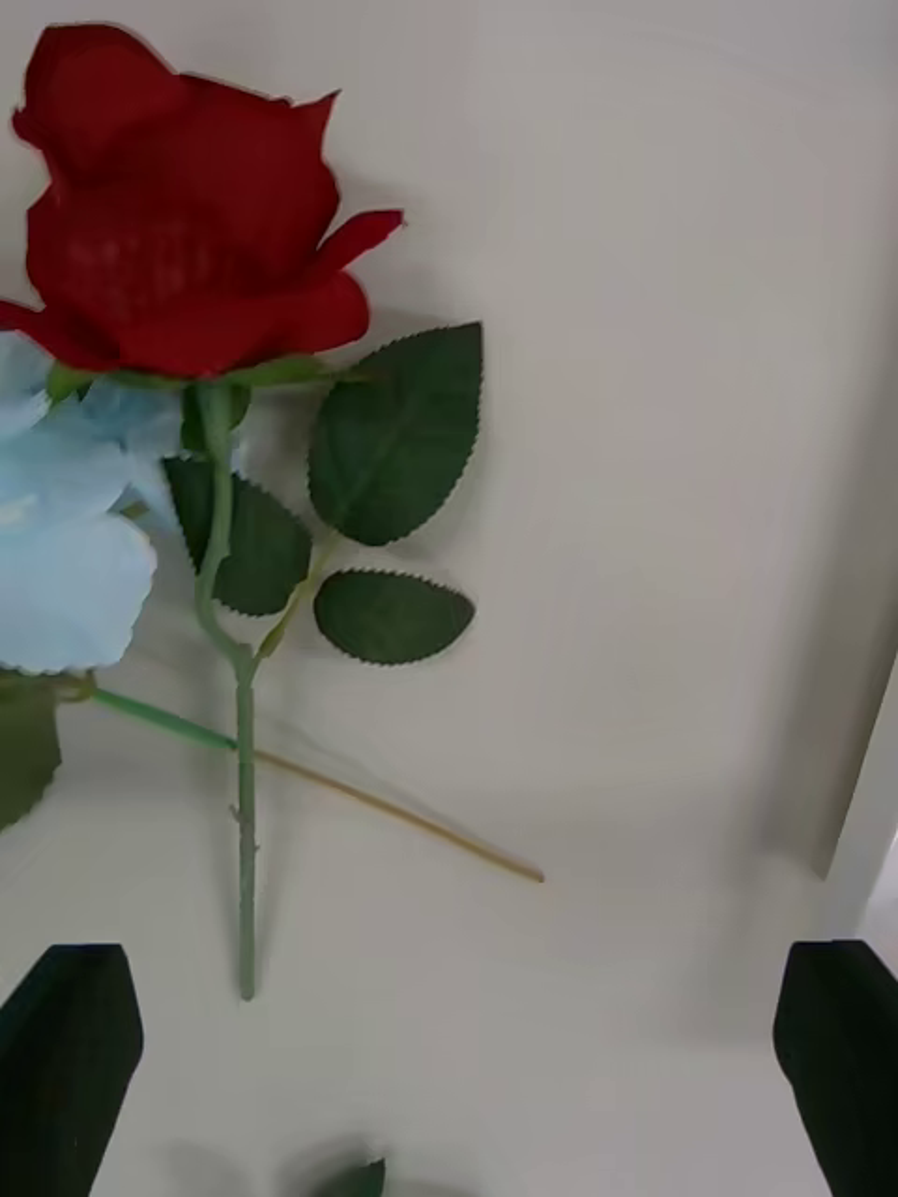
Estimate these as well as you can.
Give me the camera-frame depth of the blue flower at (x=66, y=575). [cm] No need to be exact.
About 17 cm.
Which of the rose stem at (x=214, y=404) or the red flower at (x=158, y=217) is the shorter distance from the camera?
Should be the red flower.
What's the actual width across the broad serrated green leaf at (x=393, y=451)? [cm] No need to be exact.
Just about 5 cm.
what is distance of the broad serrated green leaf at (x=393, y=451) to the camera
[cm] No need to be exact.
20 cm from the camera.
